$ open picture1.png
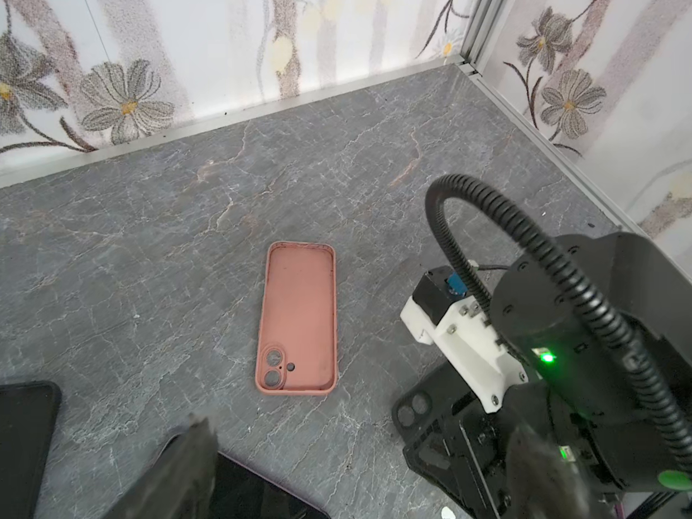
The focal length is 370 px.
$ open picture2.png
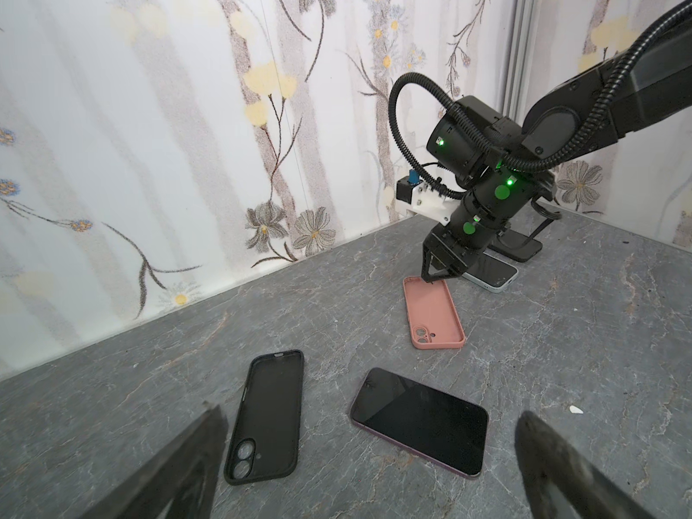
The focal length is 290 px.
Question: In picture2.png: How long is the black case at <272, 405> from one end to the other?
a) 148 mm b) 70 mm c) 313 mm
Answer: a

